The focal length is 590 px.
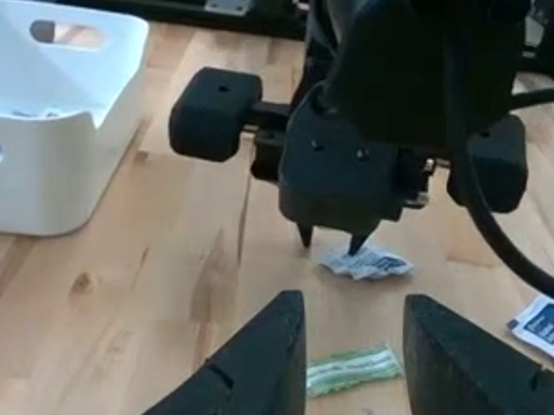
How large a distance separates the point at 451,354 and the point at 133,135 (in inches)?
16.31

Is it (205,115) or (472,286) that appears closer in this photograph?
(205,115)

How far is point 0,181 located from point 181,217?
0.11 metres

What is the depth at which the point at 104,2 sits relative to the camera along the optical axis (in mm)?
701

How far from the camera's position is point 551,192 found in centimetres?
47.2

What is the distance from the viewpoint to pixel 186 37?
66.8 cm

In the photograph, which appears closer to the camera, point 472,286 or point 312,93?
point 312,93

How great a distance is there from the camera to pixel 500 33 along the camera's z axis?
0.17m

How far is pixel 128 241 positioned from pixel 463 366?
308 mm

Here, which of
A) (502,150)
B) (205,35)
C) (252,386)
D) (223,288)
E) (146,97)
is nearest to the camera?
(252,386)

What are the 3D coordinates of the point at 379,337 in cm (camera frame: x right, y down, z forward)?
(5.6, 7.1, 31.9)

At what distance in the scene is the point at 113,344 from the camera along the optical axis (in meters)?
0.30

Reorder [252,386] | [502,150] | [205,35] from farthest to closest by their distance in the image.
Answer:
[205,35], [502,150], [252,386]

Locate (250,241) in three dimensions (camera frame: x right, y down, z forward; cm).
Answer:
(-1.6, 2.1, 37.5)

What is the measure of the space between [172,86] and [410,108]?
401 mm

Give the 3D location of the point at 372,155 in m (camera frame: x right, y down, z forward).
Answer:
(0.040, -0.022, 0.248)

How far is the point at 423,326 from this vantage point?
0.09m

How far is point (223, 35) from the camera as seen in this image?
68.3 cm

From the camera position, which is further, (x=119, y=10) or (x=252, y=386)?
(x=119, y=10)

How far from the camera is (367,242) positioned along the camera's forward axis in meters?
0.39

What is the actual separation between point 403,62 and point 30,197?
239 mm

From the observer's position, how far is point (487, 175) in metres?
0.28

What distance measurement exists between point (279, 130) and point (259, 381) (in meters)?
0.25
